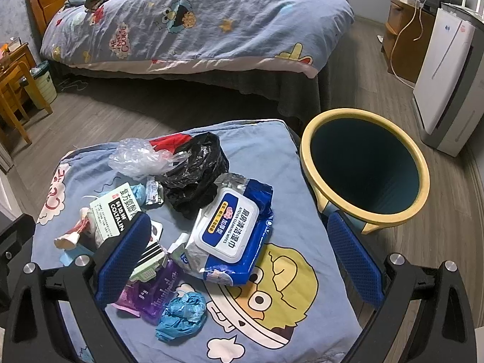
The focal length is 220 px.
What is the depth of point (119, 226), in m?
0.240
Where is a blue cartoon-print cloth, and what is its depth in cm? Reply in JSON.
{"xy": [292, 317], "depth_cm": 20.7}
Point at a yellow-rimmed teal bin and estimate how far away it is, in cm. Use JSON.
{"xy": [363, 167], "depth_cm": 47.1}
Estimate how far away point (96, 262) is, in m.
0.066
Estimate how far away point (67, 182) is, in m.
0.343
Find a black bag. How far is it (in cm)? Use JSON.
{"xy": [189, 187], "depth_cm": 28.0}
